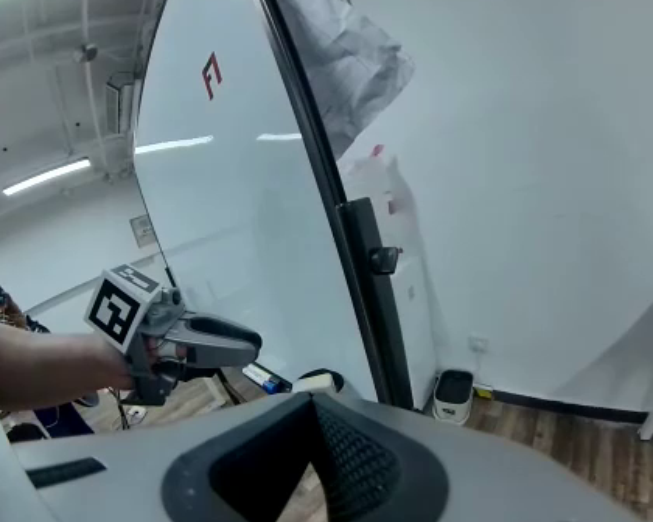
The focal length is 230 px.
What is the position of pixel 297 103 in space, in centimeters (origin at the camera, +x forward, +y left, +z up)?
(20.2, 2.5, 15.0)

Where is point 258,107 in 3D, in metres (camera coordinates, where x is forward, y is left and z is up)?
(0.238, 0.074, 0.176)

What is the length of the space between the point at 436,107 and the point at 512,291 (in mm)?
814

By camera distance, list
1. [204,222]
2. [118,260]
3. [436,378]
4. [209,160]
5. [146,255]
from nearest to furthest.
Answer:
[209,160], [204,222], [436,378], [118,260], [146,255]

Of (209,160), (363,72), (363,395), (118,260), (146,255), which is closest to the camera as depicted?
(363,72)

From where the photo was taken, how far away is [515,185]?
2.432 ft

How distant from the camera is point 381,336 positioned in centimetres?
22.0

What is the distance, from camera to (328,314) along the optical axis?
28.2cm

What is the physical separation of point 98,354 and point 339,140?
1.165 ft

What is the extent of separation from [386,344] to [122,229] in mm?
4892

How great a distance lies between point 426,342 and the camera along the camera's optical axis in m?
1.146

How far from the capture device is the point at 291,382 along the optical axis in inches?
17.89

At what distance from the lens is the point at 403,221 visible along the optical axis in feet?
3.603

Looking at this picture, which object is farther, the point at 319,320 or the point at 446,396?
the point at 446,396

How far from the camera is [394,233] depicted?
43.30 inches

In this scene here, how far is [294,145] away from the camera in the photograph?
0.739 feet

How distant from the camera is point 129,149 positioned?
288.2 cm

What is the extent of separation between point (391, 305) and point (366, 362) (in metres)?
0.091

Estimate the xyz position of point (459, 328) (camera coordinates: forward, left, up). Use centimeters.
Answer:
(107.5, -67.5, -32.9)

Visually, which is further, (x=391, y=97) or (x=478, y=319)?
(x=478, y=319)

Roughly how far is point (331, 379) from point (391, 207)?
933 mm

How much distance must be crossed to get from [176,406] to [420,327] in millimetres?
2166

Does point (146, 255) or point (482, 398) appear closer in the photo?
point (482, 398)
